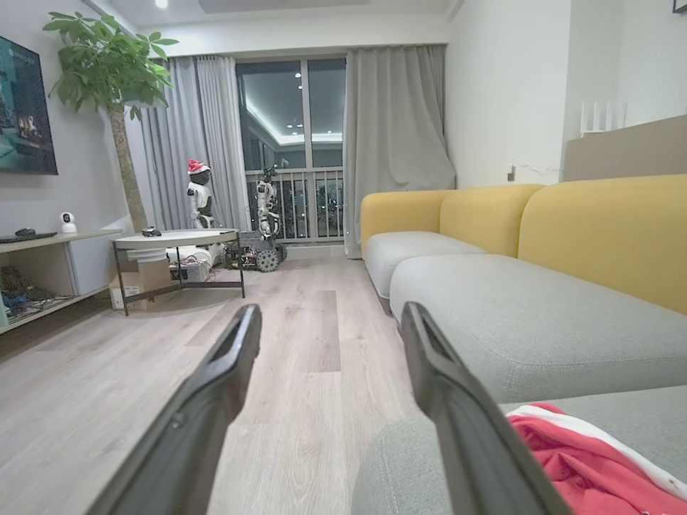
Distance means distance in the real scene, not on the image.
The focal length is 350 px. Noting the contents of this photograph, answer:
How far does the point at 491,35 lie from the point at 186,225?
305.3 cm

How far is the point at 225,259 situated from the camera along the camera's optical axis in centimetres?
347.8

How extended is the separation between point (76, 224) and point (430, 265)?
2.387 m

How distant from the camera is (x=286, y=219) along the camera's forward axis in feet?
13.246

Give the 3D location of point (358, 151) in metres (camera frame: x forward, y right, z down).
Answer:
(3.651, 0.148, -1.076)

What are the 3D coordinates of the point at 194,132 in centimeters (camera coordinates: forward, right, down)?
(346.7, -147.1, -122.8)

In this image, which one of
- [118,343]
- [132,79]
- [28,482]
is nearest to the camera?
[28,482]

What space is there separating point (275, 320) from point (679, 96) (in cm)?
210.3

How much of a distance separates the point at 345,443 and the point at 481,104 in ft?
9.030

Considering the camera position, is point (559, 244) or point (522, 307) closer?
point (522, 307)

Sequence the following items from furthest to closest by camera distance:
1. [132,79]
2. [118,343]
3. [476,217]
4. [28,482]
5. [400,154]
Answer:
[400,154]
[132,79]
[476,217]
[118,343]
[28,482]

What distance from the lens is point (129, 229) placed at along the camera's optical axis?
9.057 feet

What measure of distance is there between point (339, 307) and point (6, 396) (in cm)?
152.7

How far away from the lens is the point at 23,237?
1812 mm

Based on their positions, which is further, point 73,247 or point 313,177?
point 313,177

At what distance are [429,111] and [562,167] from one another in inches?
78.52

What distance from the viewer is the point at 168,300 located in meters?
2.435

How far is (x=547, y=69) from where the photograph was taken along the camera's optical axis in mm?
1991

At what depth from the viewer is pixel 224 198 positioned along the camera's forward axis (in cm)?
366.0

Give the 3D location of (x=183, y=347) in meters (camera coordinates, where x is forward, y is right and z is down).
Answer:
(1.628, -0.741, 0.422)

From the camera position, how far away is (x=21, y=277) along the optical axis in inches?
73.87

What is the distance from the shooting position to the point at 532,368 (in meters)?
0.667

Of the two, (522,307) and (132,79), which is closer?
(522,307)
